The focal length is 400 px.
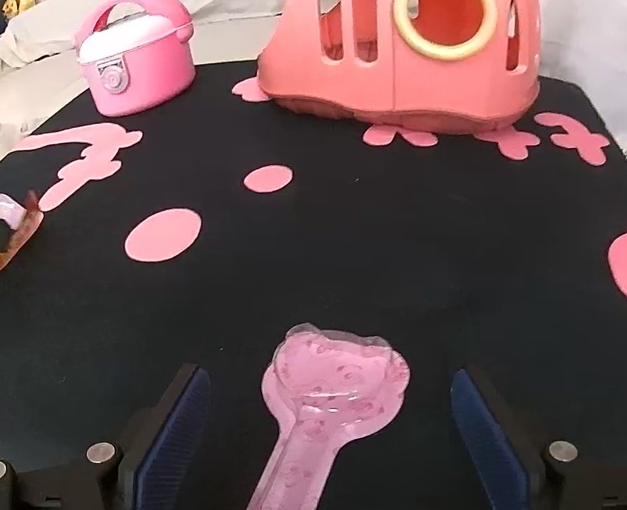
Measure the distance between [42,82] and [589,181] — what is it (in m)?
1.398

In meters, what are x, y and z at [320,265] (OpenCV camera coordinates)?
(0.003, 0.005, 0.181)

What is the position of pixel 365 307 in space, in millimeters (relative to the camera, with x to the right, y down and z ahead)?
(21, 21, 162)

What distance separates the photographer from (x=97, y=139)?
0.316m

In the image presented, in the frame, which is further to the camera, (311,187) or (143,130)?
(143,130)

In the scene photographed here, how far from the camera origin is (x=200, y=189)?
0.768 feet

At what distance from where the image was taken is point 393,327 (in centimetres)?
15.3

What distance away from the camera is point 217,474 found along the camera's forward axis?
0.118 metres

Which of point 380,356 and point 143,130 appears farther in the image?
point 143,130

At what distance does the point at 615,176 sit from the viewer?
0.205 metres

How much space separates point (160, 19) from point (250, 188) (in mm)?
218

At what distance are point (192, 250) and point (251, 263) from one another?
0.035 metres

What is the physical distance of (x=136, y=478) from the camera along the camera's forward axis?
6.5 cm

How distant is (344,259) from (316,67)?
0.137 m

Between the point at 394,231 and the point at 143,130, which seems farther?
the point at 143,130

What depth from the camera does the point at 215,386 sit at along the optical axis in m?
0.143

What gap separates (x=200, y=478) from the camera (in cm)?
11.7

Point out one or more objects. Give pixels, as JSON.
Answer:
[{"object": "clear pink spoon-shaped plastic wrapper", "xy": [320, 442]}]
